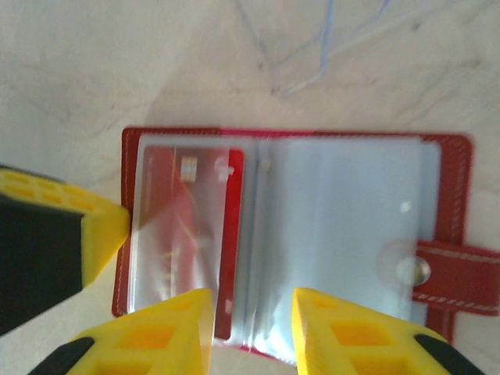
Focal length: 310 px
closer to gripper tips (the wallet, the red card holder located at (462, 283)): the wallet
